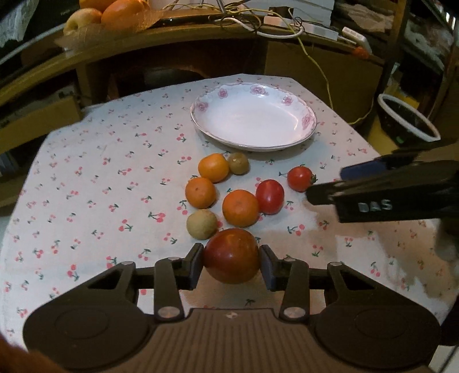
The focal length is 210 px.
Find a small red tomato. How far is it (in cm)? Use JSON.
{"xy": [270, 192], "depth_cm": 20.9}
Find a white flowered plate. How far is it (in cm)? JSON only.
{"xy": [254, 117], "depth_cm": 32.1}
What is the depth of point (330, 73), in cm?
46.7
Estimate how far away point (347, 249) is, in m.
0.196
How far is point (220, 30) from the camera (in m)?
0.329
